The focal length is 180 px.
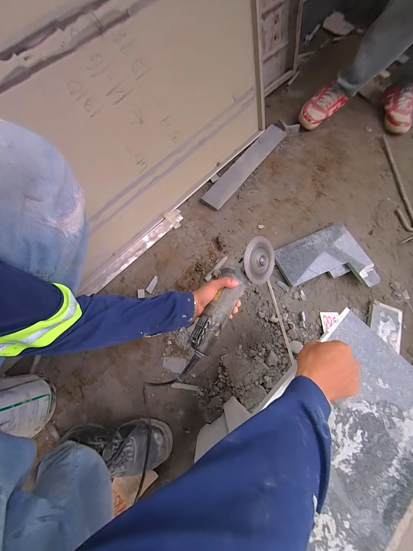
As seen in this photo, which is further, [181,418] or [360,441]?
[181,418]

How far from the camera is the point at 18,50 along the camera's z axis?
1.054 feet

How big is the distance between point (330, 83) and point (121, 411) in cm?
138.9

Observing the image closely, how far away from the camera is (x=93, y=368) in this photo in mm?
552

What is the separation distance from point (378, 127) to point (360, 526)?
124.7cm

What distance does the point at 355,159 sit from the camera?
0.763m

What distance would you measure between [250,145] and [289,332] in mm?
722

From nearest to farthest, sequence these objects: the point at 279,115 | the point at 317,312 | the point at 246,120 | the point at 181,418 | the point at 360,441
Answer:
1. the point at 360,441
2. the point at 181,418
3. the point at 317,312
4. the point at 246,120
5. the point at 279,115

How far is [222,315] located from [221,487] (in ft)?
0.809

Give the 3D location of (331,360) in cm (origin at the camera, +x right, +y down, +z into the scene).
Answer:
(19.0, 12.9, 28.1)

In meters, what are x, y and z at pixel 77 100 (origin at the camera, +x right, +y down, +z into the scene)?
(-0.273, -0.371, 0.392)

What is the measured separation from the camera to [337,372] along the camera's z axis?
27.8cm

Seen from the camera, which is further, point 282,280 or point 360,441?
point 282,280

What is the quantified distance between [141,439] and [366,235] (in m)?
0.973

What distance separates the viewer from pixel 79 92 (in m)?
0.387

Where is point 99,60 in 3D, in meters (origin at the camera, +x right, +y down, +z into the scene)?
(-0.224, -0.452, 0.388)

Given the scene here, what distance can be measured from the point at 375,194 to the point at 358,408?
0.784 meters

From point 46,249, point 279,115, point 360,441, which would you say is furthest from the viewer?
point 279,115

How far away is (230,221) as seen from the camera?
686 mm

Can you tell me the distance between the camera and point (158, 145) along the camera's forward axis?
54.3cm

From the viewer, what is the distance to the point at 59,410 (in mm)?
517

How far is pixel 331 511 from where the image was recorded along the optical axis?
307 mm

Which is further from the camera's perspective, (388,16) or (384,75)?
(384,75)
